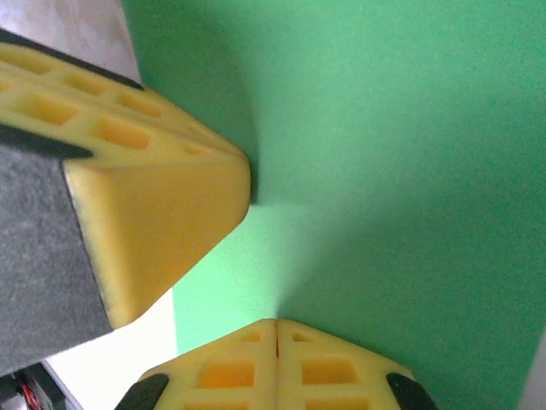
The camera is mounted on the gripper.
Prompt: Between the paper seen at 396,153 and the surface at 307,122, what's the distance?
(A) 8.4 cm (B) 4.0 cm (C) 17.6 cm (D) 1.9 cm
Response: (D) 1.9 cm

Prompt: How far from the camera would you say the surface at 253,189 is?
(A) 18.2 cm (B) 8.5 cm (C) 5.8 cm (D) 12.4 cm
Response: (B) 8.5 cm

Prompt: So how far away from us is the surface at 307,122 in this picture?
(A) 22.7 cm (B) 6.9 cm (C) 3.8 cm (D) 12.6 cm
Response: (B) 6.9 cm

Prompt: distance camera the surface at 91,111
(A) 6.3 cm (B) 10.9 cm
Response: (A) 6.3 cm

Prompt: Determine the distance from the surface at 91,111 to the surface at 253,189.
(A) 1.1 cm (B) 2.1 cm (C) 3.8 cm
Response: (C) 3.8 cm

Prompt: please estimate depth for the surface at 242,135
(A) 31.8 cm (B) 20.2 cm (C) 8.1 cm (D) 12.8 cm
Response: (C) 8.1 cm

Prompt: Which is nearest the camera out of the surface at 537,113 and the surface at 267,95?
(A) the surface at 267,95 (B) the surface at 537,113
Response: (B) the surface at 537,113

